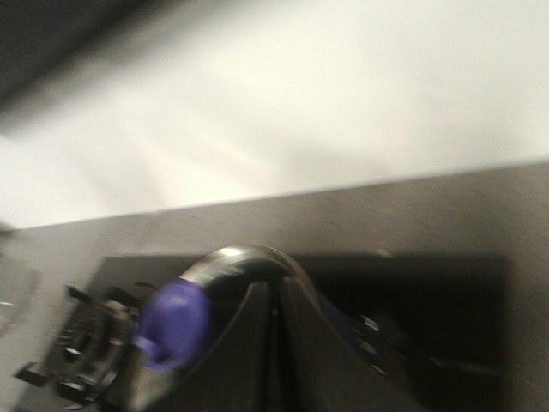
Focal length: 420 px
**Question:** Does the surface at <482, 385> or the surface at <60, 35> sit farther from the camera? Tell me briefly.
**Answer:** The surface at <60, 35>, I'd say.

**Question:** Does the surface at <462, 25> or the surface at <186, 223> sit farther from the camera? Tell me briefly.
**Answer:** The surface at <186, 223>, I'd say.

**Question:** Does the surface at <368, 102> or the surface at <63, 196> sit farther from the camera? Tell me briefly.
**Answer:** The surface at <63, 196>, I'd say.

